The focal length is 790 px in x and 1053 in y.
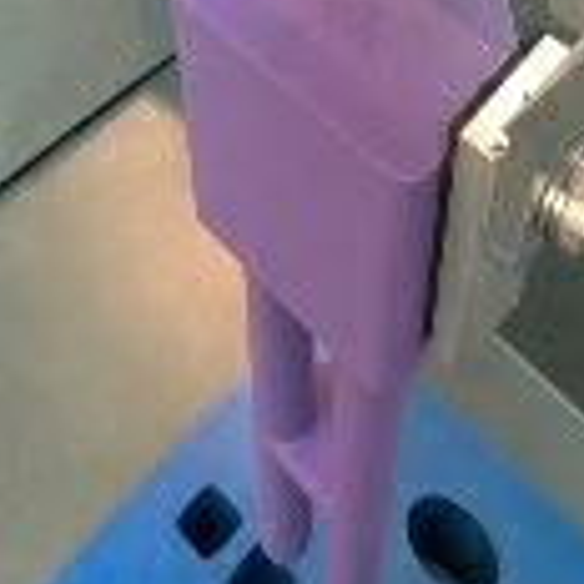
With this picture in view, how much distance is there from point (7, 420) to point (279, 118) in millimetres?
356

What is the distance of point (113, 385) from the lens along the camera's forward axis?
0.447 metres

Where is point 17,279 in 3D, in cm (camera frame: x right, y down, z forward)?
(-16.8, -0.5, 48.4)

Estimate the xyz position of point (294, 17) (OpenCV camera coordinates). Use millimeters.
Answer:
(0, -33, 128)

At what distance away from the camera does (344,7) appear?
0.424 feet

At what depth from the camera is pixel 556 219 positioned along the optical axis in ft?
0.382

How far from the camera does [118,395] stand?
0.444 metres

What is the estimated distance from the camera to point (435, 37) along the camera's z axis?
0.125m

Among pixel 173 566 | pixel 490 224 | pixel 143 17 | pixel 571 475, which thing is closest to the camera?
pixel 490 224

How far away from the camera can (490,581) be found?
0.355 m

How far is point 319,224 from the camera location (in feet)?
0.419

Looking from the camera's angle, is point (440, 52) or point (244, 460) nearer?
point (440, 52)

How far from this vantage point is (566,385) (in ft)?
1.452

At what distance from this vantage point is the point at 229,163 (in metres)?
0.140

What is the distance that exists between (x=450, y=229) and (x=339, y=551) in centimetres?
8.9

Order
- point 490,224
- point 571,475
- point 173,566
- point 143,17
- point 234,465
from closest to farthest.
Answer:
point 490,224
point 173,566
point 234,465
point 571,475
point 143,17

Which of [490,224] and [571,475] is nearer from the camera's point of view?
[490,224]

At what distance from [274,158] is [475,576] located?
0.286 meters

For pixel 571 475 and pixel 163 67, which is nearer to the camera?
pixel 571 475

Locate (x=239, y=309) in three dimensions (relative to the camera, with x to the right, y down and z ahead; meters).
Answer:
(-0.032, 0.008, 0.475)

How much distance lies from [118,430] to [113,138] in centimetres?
17.8

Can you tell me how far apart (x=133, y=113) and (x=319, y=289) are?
447 millimetres

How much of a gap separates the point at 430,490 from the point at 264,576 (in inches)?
3.32
